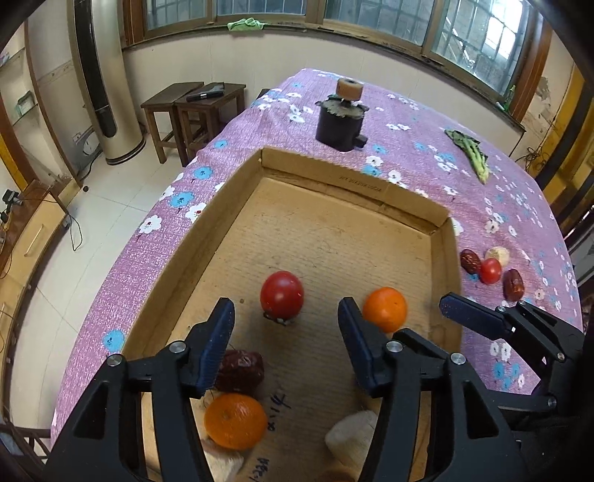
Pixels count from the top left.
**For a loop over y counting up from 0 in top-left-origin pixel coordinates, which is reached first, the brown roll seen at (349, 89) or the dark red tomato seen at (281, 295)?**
the brown roll

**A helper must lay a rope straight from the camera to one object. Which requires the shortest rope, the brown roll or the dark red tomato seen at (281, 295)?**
the dark red tomato

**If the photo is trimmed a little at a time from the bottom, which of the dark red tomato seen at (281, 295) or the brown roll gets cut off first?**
the dark red tomato

